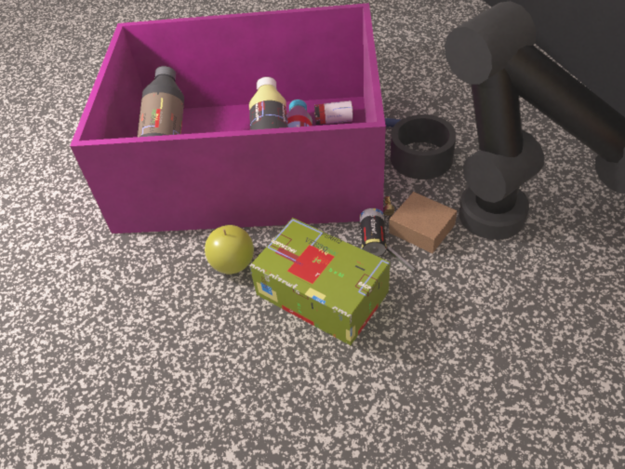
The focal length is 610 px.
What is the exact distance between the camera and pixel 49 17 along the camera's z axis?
1.346 metres

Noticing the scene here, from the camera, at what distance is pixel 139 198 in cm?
83.8

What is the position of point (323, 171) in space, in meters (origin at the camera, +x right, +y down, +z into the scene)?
(0.014, -0.083, 0.803)

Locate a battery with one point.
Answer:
(373, 232)

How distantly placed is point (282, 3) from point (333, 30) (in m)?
0.393

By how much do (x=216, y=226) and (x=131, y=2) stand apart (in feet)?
2.469

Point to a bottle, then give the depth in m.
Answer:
(162, 106), 0.850 m

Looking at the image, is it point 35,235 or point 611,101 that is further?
point 611,101

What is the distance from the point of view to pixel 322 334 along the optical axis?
0.757 meters

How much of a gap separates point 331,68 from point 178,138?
0.364 metres

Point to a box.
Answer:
(321,279)

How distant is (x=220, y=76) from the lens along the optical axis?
1.030 meters

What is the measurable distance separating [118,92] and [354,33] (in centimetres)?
38.2

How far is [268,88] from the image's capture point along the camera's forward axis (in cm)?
92.6

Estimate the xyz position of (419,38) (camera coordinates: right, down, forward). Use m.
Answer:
(0.205, -0.375, 1.177)

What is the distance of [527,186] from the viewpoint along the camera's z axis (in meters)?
0.900

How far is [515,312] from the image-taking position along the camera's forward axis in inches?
29.94

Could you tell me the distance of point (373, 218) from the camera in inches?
32.86

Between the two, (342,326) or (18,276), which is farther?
(18,276)
